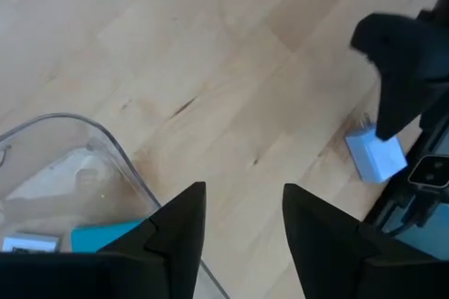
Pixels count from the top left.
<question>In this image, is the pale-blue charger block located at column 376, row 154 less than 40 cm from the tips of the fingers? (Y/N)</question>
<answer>Y</answer>
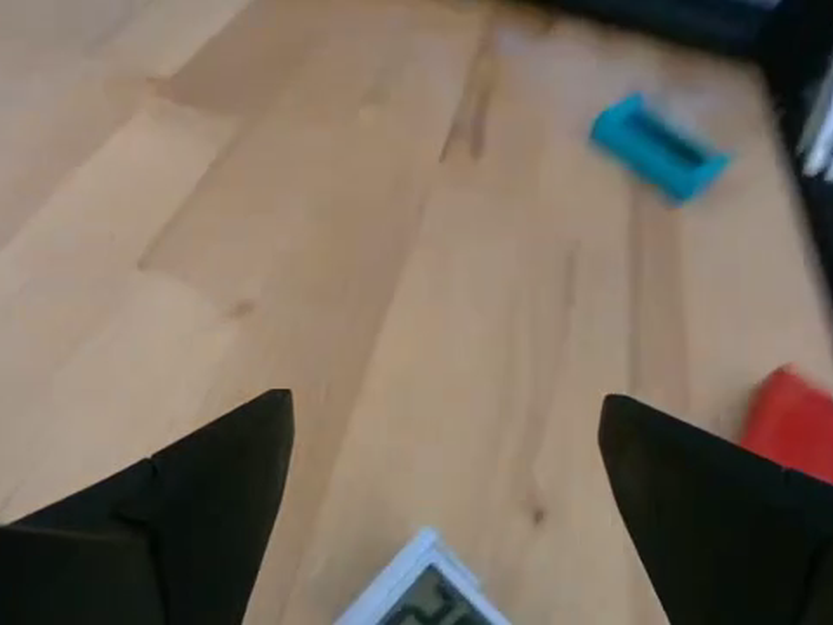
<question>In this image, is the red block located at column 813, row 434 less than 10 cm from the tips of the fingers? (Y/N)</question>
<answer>N</answer>
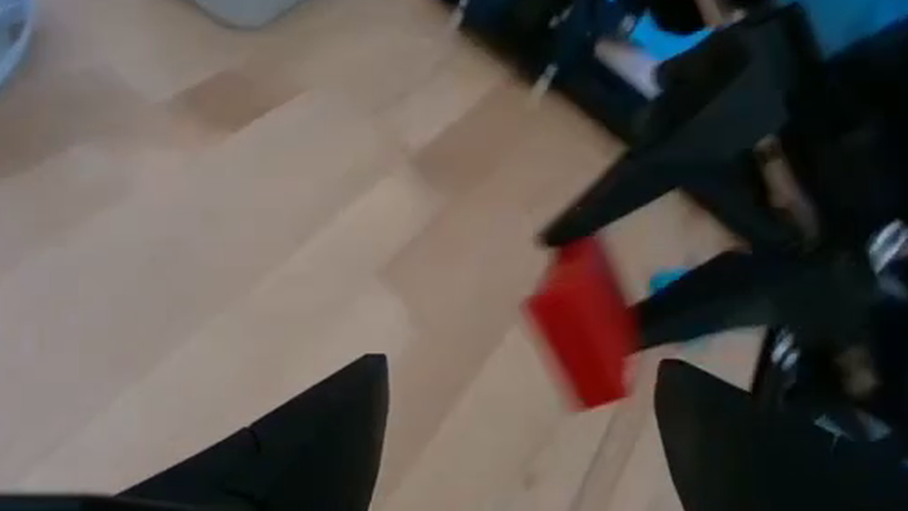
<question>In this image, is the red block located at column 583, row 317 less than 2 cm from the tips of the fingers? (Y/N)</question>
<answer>N</answer>
